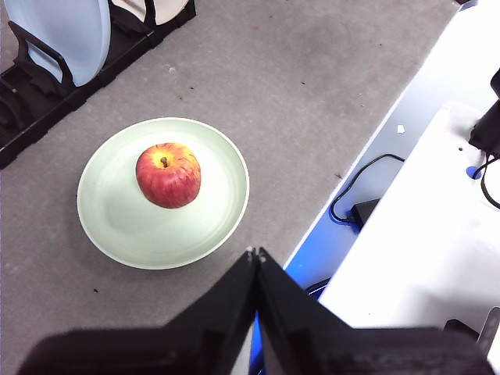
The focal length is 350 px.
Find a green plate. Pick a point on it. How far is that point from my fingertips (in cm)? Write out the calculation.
Where the fingertips would meet: pixel (255, 259), depth ≈ 13.3 cm
Green plate: pixel (126, 226), depth ≈ 42.6 cm
Forward = object depth − fingertip depth = 42.6 − 13.3 = 29.3 cm
Right of the fingertips ≈ -15.5 cm
Down from the fingertips ≈ 1.9 cm
Total distance = √(forward² + right² + down²) = √(29.3² + (-15.5)² + 1.9²) = 33.2 cm
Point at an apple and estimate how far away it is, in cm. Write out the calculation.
Pixel: (168, 175)
Edge pixels: (136, 175), (201, 175)
Apparent size = 201 − 136 = 65 px
Physical size ≈ 7.3 cm
Distance = focal length × physical size / apparent size = 350 × 7.3 / 65 = 39.3 cm
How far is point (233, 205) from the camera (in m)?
0.44
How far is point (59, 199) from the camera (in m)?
0.44
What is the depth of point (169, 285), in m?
0.40
